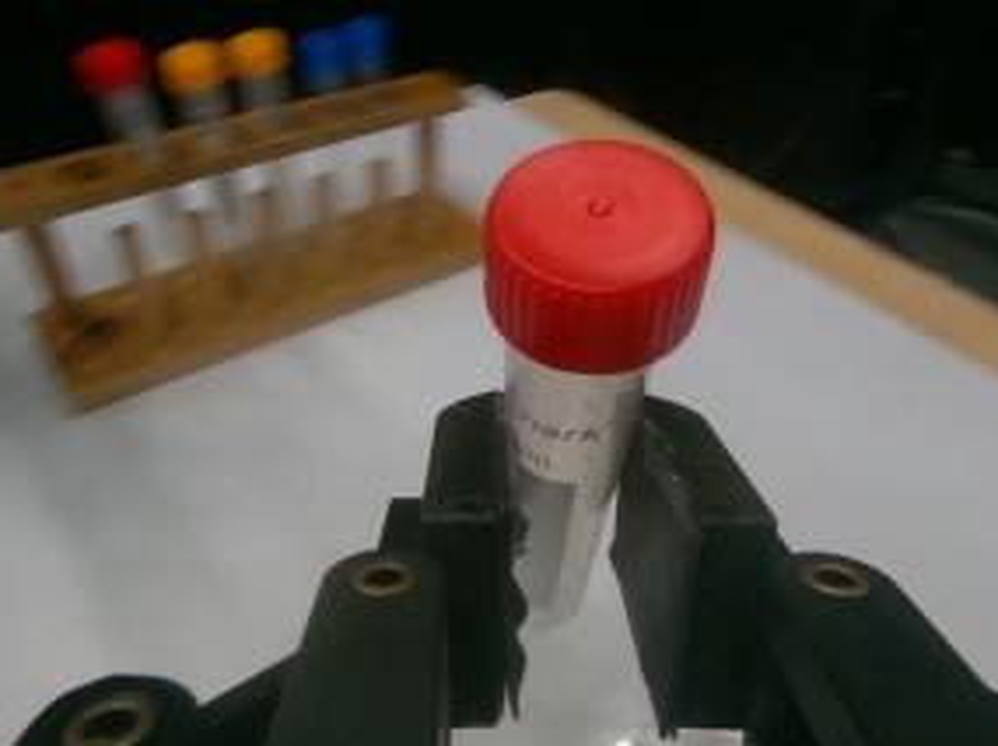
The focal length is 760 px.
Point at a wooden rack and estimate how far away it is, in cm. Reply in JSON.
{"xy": [131, 334], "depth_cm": 35.5}
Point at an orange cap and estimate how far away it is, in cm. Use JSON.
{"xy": [260, 47], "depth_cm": 32.9}
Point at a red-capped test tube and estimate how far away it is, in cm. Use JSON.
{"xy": [600, 229], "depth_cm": 5.7}
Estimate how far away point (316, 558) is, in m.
0.290
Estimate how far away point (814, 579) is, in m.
0.069
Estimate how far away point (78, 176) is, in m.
0.325
